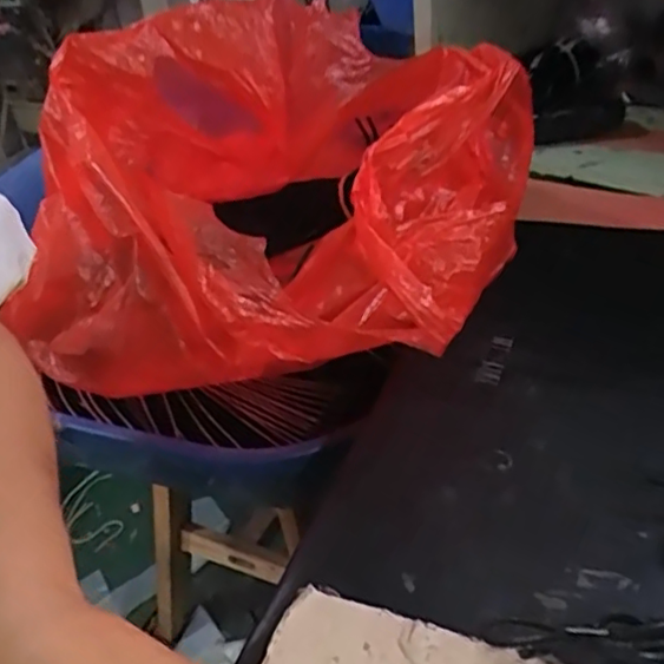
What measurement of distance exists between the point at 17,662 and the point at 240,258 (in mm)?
247

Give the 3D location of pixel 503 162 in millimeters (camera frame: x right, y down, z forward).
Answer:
(98, -97, 404)

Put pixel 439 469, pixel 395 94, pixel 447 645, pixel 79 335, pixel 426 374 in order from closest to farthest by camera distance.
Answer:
pixel 447 645, pixel 439 469, pixel 426 374, pixel 79 335, pixel 395 94

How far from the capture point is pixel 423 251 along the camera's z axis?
1.029 feet

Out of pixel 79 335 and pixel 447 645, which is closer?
pixel 447 645

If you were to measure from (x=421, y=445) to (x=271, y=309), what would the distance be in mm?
99

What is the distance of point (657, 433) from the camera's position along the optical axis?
0.351 metres

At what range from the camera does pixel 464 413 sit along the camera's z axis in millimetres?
367

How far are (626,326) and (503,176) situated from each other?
0.373ft

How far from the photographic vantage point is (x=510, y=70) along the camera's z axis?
12.27 inches

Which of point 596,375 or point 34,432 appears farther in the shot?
point 596,375

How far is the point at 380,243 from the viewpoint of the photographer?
29.7 cm

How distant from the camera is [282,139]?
52.8cm

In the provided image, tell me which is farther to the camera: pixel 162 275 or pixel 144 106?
pixel 144 106

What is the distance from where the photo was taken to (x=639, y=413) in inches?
14.38

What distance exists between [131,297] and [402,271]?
0.598 feet

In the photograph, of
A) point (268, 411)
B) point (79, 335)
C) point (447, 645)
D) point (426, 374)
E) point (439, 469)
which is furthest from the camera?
point (268, 411)

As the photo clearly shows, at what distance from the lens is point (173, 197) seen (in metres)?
0.437

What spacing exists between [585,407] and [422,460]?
0.093 meters

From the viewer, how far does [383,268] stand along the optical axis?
303 mm

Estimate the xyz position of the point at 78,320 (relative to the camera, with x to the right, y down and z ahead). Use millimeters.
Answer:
(-156, -7, 447)

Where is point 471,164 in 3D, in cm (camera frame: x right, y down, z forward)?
(8.1, -9.7, 41.0)
